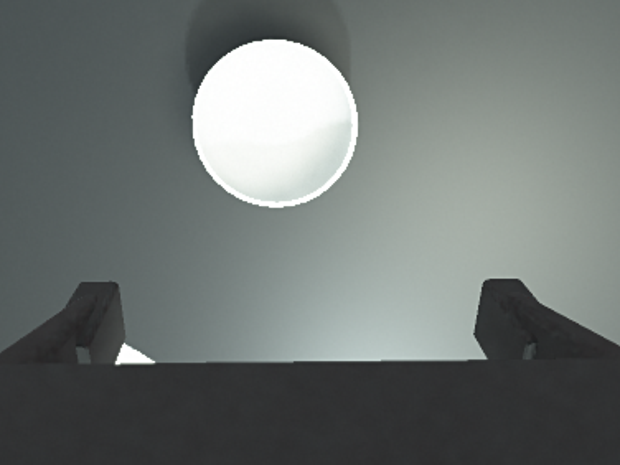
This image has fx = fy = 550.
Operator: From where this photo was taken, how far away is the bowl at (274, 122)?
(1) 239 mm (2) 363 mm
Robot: (2) 363 mm
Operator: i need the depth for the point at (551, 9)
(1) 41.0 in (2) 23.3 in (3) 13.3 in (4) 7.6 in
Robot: (3) 13.3 in
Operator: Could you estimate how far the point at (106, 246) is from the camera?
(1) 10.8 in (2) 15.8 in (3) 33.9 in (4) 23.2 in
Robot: (2) 15.8 in
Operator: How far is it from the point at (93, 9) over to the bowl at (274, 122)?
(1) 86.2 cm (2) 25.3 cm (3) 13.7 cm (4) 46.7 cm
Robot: (3) 13.7 cm
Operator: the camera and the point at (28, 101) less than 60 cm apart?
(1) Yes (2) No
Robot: (1) Yes
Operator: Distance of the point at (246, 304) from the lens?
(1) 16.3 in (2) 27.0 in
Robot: (1) 16.3 in
